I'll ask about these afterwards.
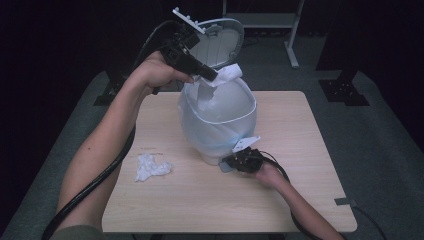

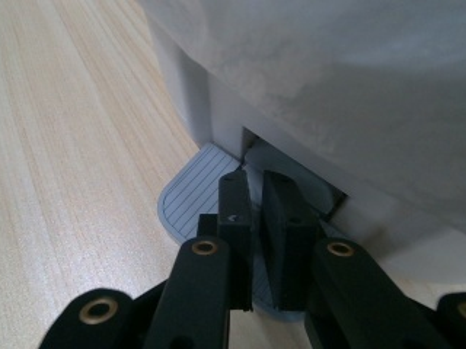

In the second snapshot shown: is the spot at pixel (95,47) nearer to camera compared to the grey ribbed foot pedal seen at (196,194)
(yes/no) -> no
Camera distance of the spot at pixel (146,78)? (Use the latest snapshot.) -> 15cm
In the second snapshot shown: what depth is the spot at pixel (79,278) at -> 11cm
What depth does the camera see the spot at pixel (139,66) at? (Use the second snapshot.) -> 16cm
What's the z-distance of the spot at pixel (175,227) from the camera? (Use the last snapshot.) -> 11cm
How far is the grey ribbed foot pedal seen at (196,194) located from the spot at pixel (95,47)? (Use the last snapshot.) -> 10cm
